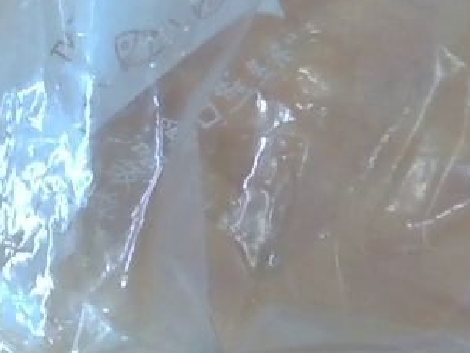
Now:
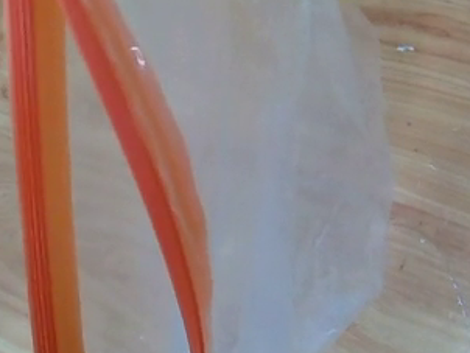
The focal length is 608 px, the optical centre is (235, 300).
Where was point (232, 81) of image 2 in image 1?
out of view
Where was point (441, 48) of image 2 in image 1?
out of view
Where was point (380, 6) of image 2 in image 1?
out of view
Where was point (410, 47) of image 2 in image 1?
out of view
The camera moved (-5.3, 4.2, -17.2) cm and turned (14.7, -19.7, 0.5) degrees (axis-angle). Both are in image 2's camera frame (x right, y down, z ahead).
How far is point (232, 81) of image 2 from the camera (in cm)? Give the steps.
Match in image 1: out of view, so can't triangulate
Depth by eye ≈ 35.6 cm
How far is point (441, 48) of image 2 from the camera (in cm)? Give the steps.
Match in image 1: out of view, so can't triangulate
Depth by eye ≈ 32.4 cm
